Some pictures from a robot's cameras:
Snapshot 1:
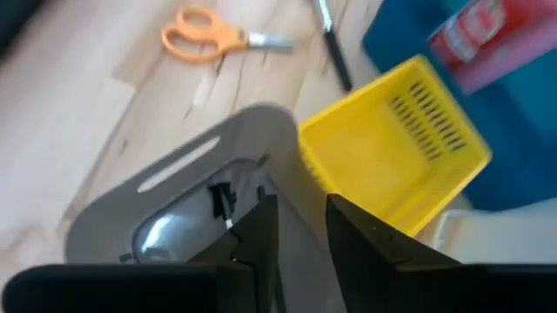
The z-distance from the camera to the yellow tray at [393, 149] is 11.4 in.
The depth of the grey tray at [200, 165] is 7.9 in.
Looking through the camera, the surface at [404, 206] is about 9.8 in away.
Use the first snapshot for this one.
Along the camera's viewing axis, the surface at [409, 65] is 9.8 in out.
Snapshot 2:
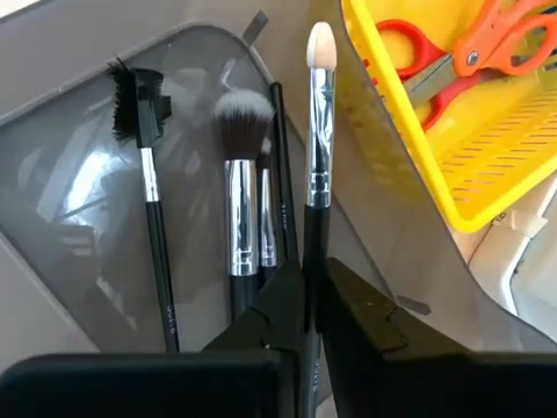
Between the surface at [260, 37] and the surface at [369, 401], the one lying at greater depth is the surface at [260, 37].
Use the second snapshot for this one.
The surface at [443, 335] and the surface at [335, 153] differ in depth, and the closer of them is the surface at [443, 335].
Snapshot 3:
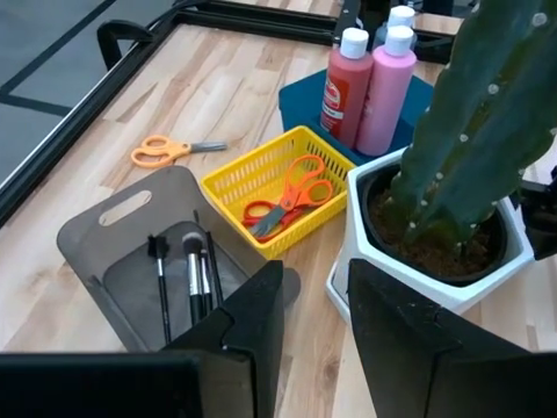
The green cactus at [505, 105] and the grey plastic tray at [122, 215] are 14.0 in apart.
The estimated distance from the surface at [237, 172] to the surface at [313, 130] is 4.3 in.
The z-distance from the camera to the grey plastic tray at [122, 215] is 15.6 in.
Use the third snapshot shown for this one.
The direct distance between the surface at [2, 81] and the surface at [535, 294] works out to 102.7 in.
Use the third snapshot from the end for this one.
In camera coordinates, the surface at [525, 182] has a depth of 9.5 in.
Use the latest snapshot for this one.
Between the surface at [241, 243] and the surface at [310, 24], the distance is 20.5 in.
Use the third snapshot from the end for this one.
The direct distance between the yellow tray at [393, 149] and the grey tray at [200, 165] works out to 7.7 in.
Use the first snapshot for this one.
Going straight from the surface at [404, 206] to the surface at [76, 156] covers 10.6 in.
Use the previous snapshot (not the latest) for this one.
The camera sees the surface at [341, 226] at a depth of 7.1 in.
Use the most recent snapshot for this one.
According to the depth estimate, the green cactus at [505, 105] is 6.8 in from the camera.
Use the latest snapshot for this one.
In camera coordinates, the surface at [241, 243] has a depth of 14.9 in.
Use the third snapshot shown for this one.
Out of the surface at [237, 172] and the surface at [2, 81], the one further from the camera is the surface at [2, 81].
